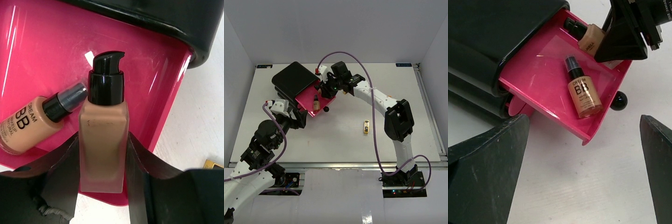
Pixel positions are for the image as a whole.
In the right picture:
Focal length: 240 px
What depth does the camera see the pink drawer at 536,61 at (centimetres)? The pink drawer at 536,61 sits about 34.8 centimetres away.
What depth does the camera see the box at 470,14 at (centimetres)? The box at 470,14 sits about 31.5 centimetres away.
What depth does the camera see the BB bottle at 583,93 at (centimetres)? The BB bottle at 583,93 sits about 32.3 centimetres away.
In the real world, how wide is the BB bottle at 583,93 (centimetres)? That'd be about 3.5 centimetres.
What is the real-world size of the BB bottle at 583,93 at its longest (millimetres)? Around 94 millimetres, longest side.
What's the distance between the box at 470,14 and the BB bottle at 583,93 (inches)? ~7.3 inches
